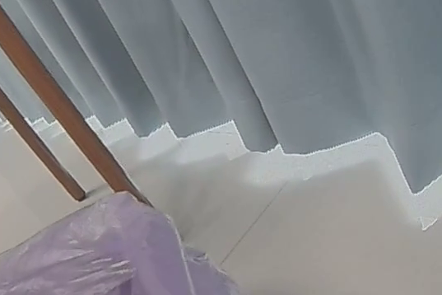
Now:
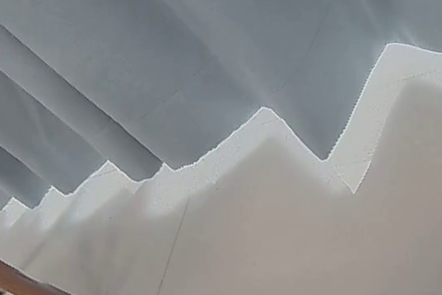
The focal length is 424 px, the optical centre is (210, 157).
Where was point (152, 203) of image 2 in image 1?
[253, 172]
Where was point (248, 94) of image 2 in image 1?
[370, 117]
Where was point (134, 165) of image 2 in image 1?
[255, 136]
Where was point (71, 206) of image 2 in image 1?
[177, 147]
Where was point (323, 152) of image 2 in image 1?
[415, 188]
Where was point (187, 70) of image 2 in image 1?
[331, 79]
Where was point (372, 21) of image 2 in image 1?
out of view
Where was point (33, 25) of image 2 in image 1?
out of view
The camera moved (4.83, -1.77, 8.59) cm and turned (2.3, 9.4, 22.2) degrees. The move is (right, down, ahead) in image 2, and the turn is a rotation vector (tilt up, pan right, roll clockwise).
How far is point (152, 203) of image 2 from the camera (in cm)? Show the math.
Match in image 1: (253, 172)
Lens distortion: small
Without the rotation = (253, 172) rotated by (-2.3, -9.4, -22.2) degrees = (191, 185)
Shift in x = 191 - 152 = 39 px
Pixels from centre = 191 - 210 = -19 px
Depth = (focal length × move right - pixels from centre × move ahead) / shift = (424 × 4.83 - (-19) × 8.59) / 39 = (2047.92 - (-163.21)) / 39 = 2211.13 / 39 = 56.7 cm
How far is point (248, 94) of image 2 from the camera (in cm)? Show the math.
Match in image 1: (370, 117)
Lens distortion: too large to triangulate
Depth ≈ 48.1 cm
